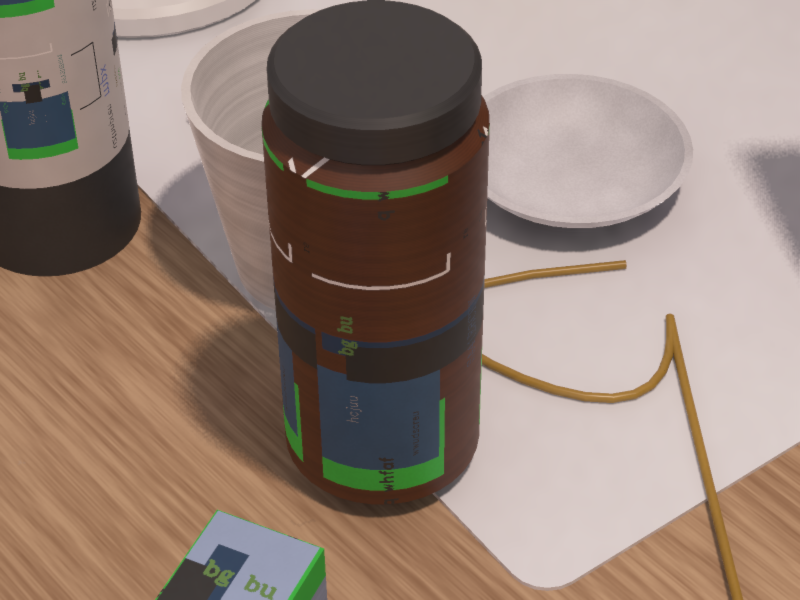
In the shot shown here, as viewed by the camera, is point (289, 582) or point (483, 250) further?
point (483, 250)

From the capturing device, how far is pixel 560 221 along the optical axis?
0.614 meters

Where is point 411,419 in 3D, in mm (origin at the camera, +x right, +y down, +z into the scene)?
(3, 34, 515)

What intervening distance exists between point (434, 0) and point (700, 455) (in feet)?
0.872

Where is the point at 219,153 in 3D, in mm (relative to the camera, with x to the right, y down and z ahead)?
(-56, -45, 555)

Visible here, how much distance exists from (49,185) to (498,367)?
16.1 centimetres

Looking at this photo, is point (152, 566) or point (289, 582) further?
point (152, 566)

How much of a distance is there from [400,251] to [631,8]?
30.4 cm

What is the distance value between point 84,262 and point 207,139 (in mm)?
93

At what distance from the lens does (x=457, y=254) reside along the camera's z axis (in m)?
0.481

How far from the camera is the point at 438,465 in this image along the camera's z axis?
53.4 cm

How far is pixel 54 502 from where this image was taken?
0.550 meters

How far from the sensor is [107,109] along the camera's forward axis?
1.951ft

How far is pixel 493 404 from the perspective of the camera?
1.890 ft

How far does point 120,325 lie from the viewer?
606mm

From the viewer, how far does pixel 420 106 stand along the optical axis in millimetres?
447

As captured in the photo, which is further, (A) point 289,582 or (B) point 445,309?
(B) point 445,309

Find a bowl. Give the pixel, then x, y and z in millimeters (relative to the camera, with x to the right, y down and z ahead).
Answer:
(582, 150), at (68, -55, 664)
